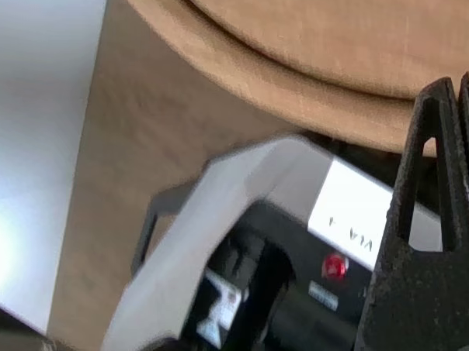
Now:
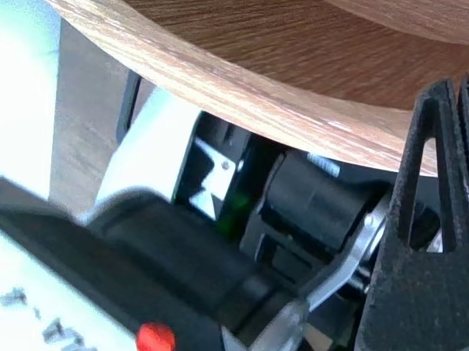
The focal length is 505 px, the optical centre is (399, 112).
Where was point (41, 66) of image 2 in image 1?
[57, 191]
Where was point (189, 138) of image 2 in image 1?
[201, 271]
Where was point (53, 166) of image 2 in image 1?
[57, 286]
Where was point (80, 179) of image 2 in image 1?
[84, 299]
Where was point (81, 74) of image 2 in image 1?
[94, 199]
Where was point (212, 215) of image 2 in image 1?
[217, 343]
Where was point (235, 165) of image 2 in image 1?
[241, 295]
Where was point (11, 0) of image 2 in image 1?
[38, 135]
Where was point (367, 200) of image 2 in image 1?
hidden
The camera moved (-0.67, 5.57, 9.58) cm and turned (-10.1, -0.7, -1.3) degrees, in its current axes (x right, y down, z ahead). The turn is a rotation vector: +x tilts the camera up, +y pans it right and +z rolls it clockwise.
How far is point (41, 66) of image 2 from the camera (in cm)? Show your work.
Same point in image 1: (57, 191)
Lens distortion: small
With the camera's turn undone = (57, 191) rotated by (10.1, 0.7, 1.3) degrees = (69, 94)
Disparity in x = 69 - 41 = 28 px
Pixels from centre = 69 - 399 = -330 px
Depth = (focal length * move right - pixels from centre * move ahead) / disparity = (505 * (-0.67) - (-330) * 9.58) / 28 = (-338.35 - (-3161.4)) / 28 = 2823.05 / 28 = 100.8 cm
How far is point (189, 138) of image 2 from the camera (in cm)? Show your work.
Same point in image 1: (201, 271)
Lens distortion: small
With the camera's turn undone = (201, 271) rotated by (10.1, 0.7, 1.3) degrees = (213, 173)
Disparity in y = 173 - 138 = 35 px
Pixels from centre = 173 - 112 = 61 px
Depth = (focal length * move down - pixels from centre * move ahead) / disparity = (505 * 5.57 - 61 * 9.58) / 35 = (2812.85 - 584.38) / 35 = 2228.47 / 35 = 63.7 cm
